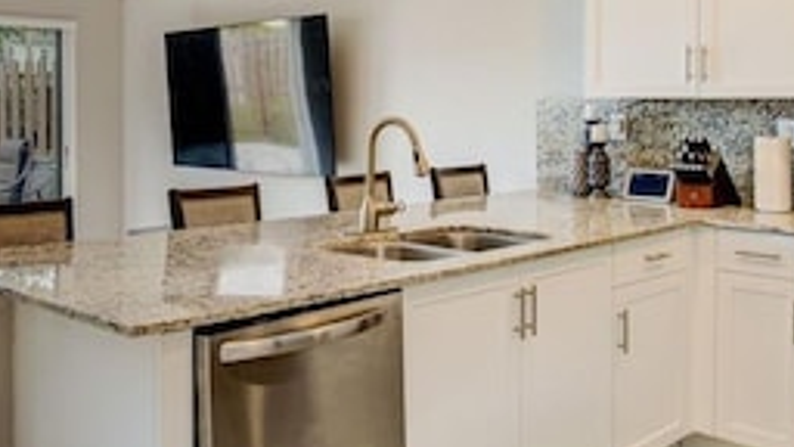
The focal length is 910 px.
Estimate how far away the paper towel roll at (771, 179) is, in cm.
354.9
